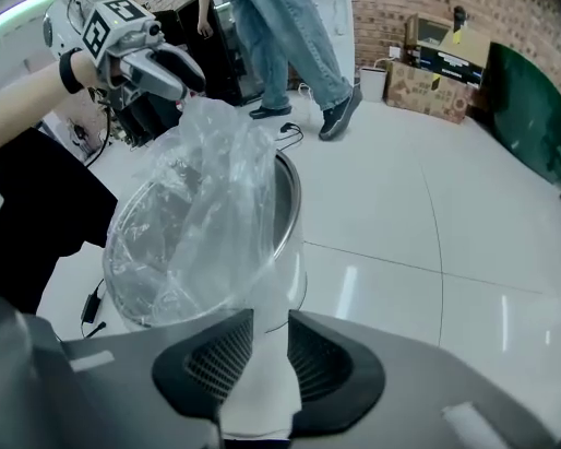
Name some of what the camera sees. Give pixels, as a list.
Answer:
- film (200, 197)

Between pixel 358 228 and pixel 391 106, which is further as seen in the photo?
pixel 391 106

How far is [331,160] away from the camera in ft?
2.042

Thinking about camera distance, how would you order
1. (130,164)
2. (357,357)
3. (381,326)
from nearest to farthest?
(357,357) < (381,326) < (130,164)

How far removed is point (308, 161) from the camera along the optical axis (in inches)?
25.11

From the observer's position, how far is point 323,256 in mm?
410

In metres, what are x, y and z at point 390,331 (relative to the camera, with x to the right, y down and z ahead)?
(0.242, 0.231, 0.283)

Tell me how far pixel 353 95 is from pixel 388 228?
0.610m

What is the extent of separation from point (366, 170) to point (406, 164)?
7.67 inches

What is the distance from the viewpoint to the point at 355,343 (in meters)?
0.062

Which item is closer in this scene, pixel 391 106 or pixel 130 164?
pixel 391 106

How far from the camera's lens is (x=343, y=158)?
24.22 inches

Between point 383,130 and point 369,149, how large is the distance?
0.233 m

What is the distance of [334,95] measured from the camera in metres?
0.597

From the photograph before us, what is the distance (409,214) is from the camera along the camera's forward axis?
17.06 inches

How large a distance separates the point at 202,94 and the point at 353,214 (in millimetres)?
1898

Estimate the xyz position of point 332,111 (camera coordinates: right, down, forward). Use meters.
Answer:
(0.241, -0.514, 0.656)

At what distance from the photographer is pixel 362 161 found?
1.949ft
